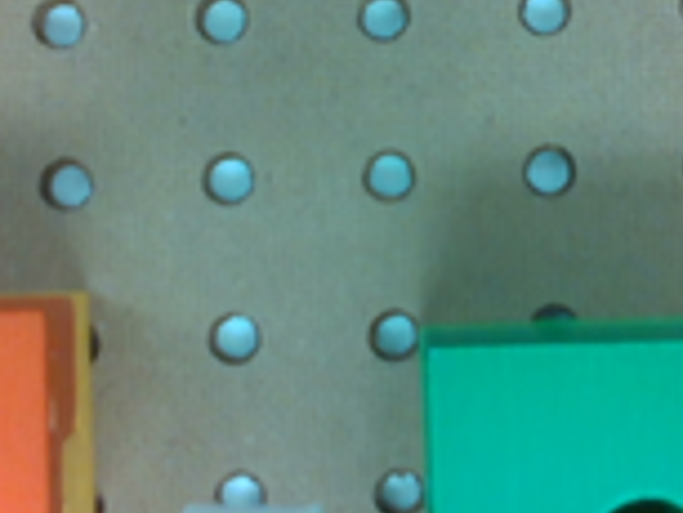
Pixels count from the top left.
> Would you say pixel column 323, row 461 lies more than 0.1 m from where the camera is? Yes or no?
Yes.
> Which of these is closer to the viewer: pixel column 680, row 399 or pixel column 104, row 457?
Pixel column 680, row 399.
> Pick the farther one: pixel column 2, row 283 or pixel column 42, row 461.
Pixel column 2, row 283.
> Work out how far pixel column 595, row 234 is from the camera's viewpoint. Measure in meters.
0.214 m.
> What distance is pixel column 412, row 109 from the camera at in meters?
0.213 m.
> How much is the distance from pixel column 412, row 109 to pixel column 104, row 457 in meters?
0.073 m.
